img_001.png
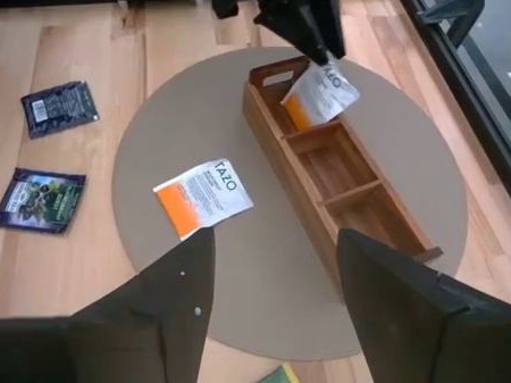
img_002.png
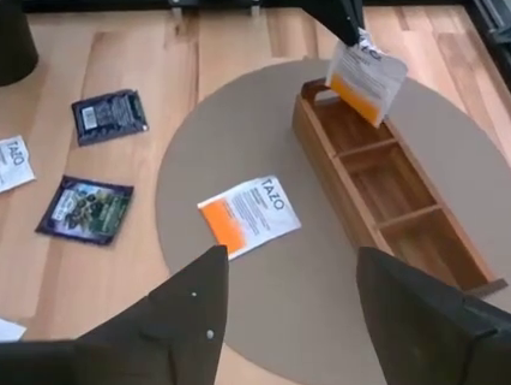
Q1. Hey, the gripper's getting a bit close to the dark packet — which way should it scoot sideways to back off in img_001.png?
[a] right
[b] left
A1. [a] right

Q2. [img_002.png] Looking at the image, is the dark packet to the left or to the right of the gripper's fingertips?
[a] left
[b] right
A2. [a] left

